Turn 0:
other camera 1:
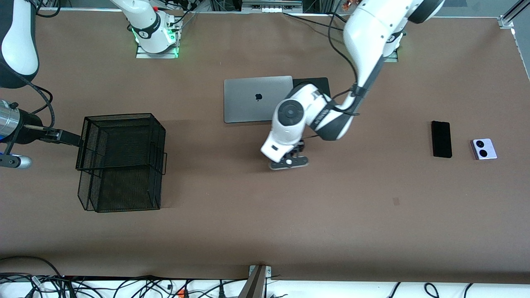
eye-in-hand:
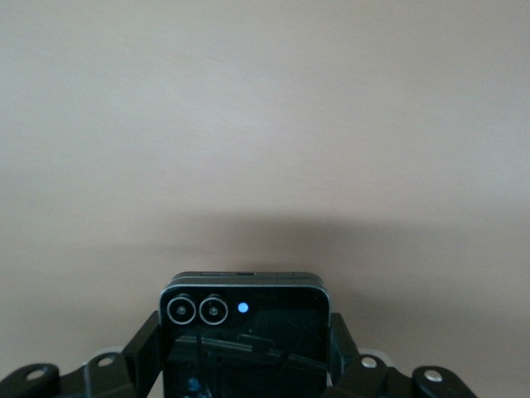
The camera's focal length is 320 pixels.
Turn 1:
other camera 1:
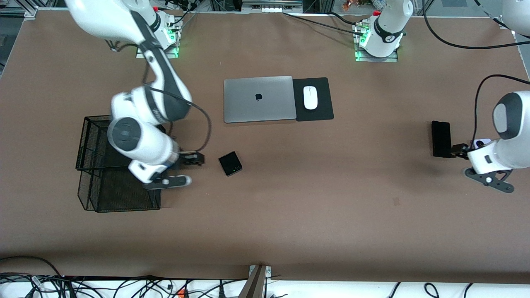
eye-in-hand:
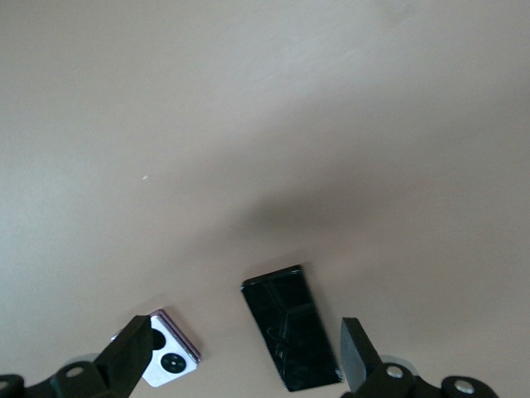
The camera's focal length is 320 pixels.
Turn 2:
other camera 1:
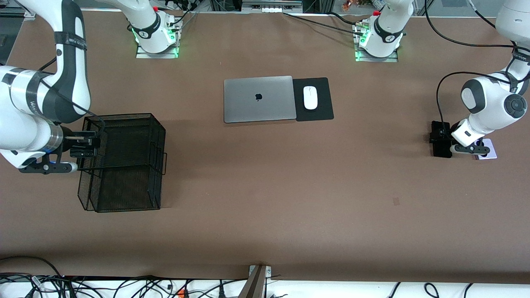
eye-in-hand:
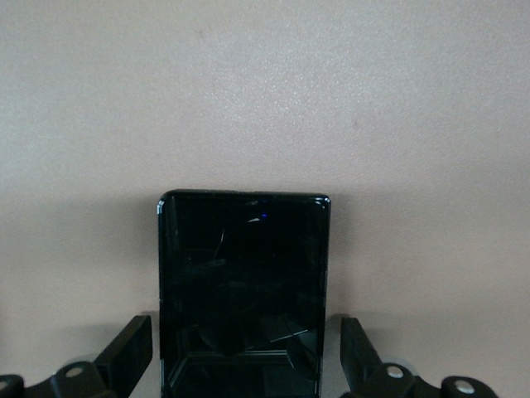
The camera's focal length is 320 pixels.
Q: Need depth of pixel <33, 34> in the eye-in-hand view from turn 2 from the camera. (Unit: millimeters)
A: Looks like 128 millimetres.
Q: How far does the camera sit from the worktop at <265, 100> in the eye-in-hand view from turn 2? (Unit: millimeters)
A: Estimated at 132 millimetres.
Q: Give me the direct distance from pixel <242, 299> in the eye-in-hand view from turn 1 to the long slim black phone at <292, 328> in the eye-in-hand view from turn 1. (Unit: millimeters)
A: About 63 millimetres apart.
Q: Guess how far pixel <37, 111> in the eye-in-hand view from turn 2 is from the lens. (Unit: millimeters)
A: It's roughly 133 millimetres from the lens.
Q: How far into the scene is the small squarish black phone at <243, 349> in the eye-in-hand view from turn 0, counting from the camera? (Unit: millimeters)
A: 139 millimetres.
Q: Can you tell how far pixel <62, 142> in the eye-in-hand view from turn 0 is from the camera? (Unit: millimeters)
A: About 217 millimetres from the camera.
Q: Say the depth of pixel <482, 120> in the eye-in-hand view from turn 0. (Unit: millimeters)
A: I'd say 220 millimetres.
